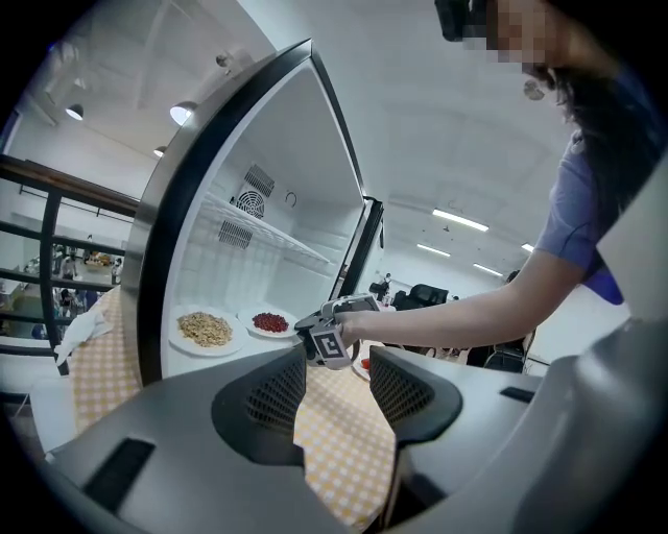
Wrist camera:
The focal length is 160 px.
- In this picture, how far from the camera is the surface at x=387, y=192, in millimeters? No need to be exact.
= 3770
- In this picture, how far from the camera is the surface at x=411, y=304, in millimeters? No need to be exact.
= 1312
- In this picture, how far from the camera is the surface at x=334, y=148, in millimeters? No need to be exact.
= 254
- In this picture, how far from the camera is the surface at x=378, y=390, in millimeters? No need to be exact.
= 84
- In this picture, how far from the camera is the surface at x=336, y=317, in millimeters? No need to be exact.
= 271
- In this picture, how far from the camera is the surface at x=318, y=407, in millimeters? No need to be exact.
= 243
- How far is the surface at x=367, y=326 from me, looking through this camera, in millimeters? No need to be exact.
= 249
